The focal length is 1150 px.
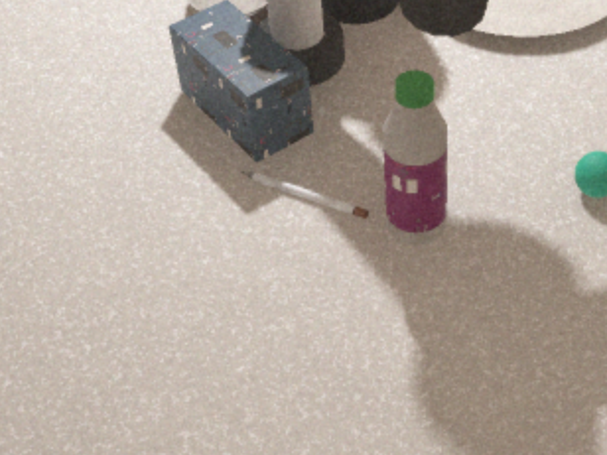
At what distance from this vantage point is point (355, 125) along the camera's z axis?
106.8 cm

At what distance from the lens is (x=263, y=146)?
1.035 m

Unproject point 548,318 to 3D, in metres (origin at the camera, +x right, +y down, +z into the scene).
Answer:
(0.193, 0.072, 0.900)

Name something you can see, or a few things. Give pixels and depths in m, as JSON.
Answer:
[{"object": "pen", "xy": [308, 194], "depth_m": 1.003}, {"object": "box", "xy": [243, 79], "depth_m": 1.001}, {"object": "bottle", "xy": [414, 162], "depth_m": 0.892}]

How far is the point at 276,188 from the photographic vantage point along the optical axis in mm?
1016

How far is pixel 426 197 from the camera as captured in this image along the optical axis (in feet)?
3.026

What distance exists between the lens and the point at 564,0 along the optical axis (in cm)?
116.6

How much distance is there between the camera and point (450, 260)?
94.8 centimetres

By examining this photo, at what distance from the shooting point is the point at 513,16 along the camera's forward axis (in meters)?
1.151

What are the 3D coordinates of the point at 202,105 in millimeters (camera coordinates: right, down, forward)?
(-94, -114, 1090)

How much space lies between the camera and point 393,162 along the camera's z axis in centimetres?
90.3
